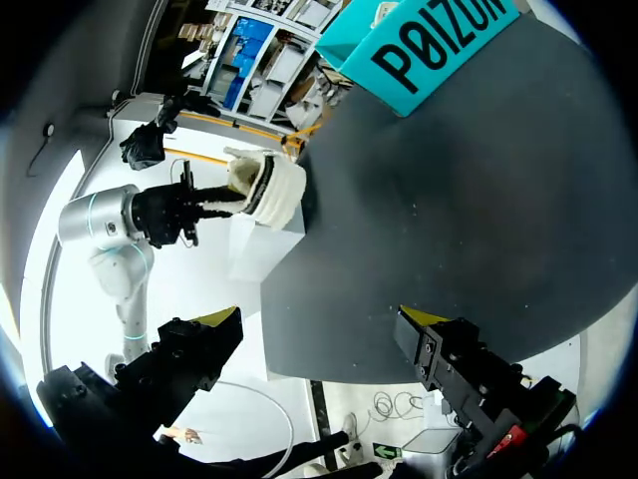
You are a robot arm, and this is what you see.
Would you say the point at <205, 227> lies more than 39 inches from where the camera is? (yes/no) yes
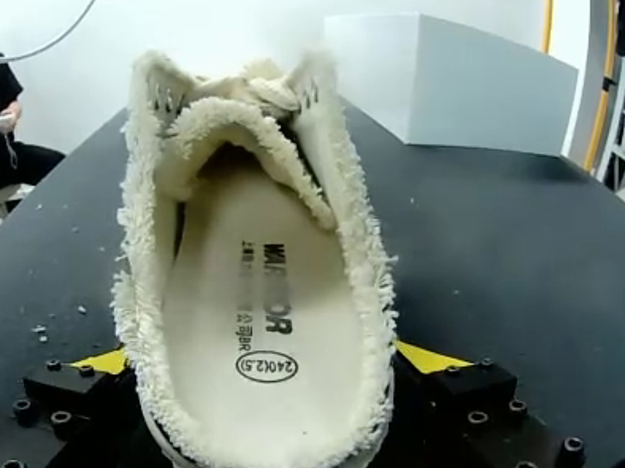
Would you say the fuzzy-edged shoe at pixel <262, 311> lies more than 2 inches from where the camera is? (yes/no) yes
